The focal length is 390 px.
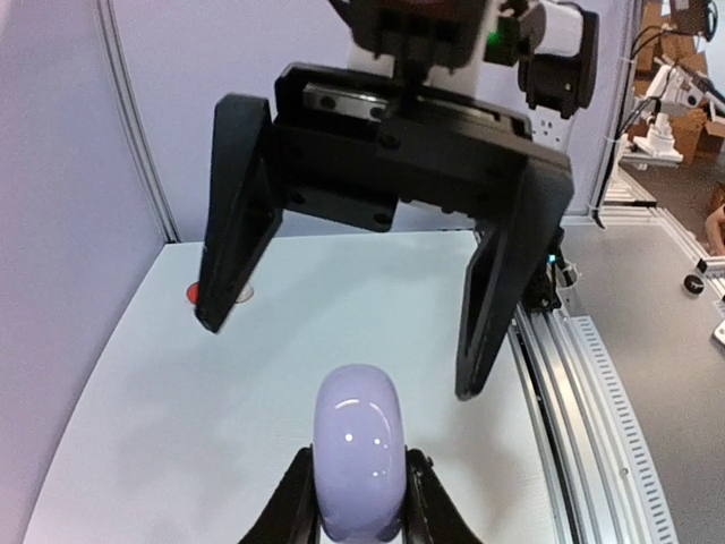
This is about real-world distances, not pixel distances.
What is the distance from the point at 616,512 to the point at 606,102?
2.430 ft

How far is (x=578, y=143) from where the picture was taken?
0.710 meters

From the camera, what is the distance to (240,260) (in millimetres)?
137

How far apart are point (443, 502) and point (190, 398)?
0.537 meters

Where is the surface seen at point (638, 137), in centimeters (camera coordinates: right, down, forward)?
(102.0, -47.1, 110.6)

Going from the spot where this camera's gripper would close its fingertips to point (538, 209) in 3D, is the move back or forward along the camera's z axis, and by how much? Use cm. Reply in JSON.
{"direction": "forward", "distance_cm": 2.0}

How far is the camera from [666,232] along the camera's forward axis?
748mm

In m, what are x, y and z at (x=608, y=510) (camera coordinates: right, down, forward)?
(0.301, 0.294, 0.334)

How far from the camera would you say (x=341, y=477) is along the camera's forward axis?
70 mm

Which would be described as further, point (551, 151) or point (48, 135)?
point (48, 135)

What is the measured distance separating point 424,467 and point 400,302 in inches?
22.27

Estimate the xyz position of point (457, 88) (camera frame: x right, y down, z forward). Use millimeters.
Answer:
(43, -78, 155)

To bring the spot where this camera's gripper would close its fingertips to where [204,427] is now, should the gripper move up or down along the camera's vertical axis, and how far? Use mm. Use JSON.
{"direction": "down", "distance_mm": 170}

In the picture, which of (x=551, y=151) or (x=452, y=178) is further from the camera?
(x=452, y=178)

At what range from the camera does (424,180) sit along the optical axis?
15.4cm

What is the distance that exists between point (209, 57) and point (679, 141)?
394.1 centimetres

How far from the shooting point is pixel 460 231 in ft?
2.590

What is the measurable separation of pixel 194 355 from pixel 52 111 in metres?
0.475

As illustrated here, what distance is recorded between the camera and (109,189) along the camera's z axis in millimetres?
634

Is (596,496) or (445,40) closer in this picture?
(445,40)

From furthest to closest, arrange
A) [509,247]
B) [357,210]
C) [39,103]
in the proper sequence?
[39,103] → [357,210] → [509,247]

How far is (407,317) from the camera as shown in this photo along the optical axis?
2.017ft

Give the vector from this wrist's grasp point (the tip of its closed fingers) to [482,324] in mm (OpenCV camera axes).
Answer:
(38, -35, 22)

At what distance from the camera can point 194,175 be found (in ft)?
2.568

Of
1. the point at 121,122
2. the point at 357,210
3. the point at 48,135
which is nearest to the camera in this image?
the point at 357,210

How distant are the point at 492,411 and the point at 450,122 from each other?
449 mm

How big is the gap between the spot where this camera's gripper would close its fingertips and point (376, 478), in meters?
0.025
